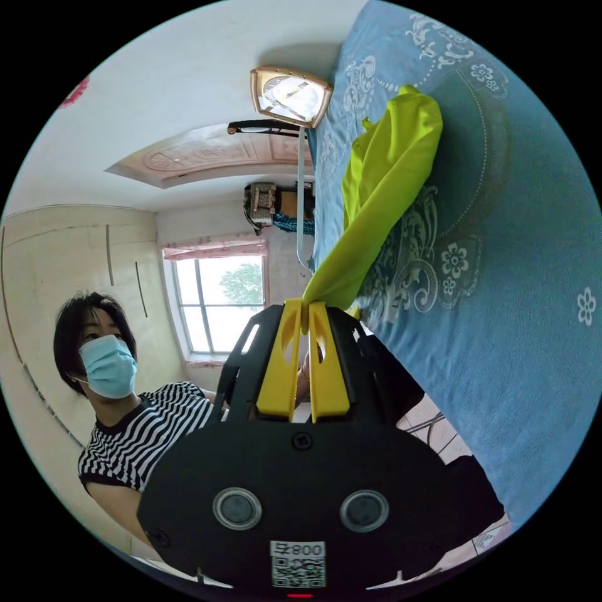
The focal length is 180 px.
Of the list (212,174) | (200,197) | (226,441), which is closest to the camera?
(226,441)

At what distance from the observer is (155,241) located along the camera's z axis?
279.1 cm

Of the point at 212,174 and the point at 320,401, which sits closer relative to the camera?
the point at 320,401

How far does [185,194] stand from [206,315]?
2687 millimetres

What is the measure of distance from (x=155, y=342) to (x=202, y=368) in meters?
1.45

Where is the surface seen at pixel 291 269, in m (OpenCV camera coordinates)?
(-0.244, -0.686, 3.257)

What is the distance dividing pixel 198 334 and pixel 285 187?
152.82 inches

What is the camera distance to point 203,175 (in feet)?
5.40

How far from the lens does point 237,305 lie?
3.75 metres

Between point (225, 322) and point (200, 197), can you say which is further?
point (225, 322)

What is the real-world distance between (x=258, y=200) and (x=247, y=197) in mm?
239

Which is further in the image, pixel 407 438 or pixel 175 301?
pixel 175 301

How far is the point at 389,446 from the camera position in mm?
41

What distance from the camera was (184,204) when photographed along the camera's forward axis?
2485 millimetres

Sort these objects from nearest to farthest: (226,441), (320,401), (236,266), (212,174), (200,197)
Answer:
(226,441)
(320,401)
(212,174)
(200,197)
(236,266)

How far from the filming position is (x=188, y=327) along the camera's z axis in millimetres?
3909

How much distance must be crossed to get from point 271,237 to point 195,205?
1.65 meters

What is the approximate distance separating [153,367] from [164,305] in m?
1.39

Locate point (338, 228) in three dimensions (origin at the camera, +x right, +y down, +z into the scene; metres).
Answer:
(0.120, -0.271, 0.577)

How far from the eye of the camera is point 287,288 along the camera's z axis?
3391mm

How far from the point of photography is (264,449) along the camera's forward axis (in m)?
0.04

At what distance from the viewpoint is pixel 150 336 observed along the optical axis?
2.74 m

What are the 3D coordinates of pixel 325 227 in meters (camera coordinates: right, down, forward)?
(0.096, -0.350, 0.738)
